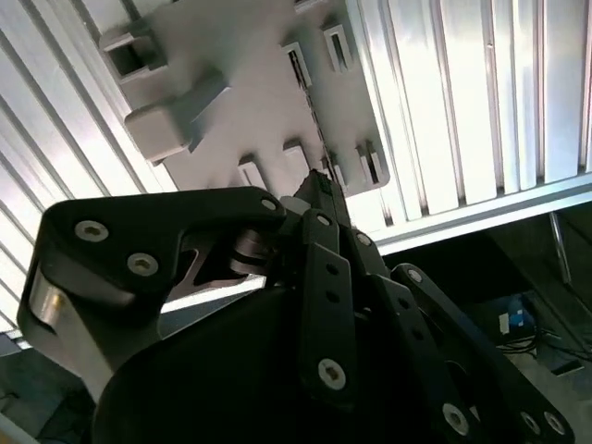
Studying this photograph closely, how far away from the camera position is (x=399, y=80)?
0.324 metres

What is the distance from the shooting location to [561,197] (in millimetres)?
378

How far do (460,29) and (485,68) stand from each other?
0.139 feet

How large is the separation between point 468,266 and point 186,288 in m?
1.227

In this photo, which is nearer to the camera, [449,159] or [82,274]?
[82,274]

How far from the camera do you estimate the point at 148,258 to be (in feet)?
0.254

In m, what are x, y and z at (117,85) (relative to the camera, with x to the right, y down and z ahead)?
(-0.162, -0.122, 0.331)

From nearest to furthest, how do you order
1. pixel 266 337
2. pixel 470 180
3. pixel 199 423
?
pixel 199 423 → pixel 266 337 → pixel 470 180

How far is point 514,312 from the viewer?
44.05 inches

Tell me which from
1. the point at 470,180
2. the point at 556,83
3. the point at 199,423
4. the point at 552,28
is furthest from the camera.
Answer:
the point at 470,180

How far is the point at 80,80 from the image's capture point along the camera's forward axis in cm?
32.9

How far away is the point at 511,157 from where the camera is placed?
36.0 centimetres

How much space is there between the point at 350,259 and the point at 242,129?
0.252 metres

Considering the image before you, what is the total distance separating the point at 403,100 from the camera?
33.2 cm

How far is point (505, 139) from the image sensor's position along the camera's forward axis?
0.349m

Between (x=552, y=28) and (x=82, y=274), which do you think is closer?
(x=82, y=274)

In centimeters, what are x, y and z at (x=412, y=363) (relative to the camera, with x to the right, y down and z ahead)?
(2.5, 3.1, 7.7)

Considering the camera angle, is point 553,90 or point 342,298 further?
point 553,90

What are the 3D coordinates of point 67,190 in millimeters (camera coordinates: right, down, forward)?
(-243, -31, 388)

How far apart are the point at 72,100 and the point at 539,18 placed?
41.4cm

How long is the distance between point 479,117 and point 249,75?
0.215 m

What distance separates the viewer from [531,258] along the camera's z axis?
4.481ft

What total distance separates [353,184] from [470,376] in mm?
285
